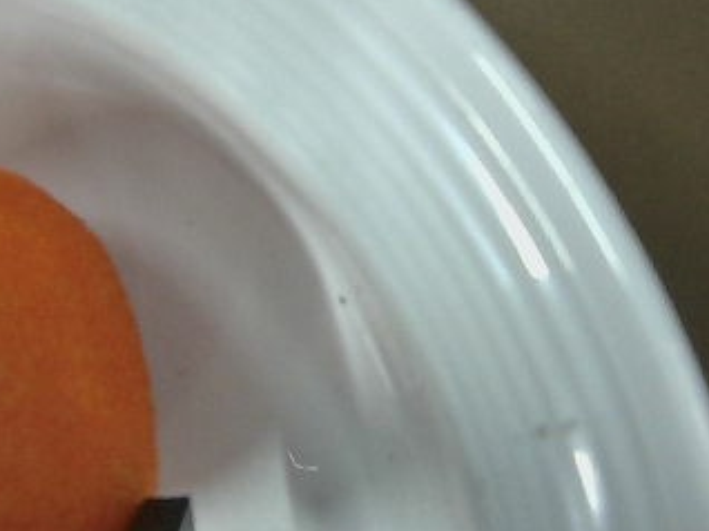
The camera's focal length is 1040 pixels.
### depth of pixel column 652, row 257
Depth: 13.0 cm.

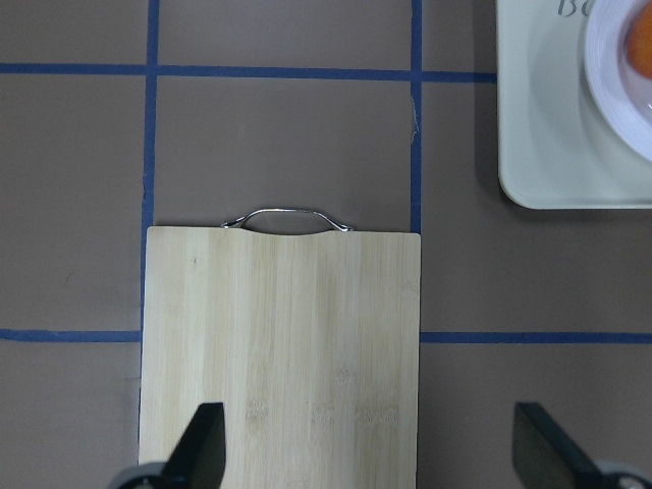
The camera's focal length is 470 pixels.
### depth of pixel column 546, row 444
Depth: 12.2 cm.

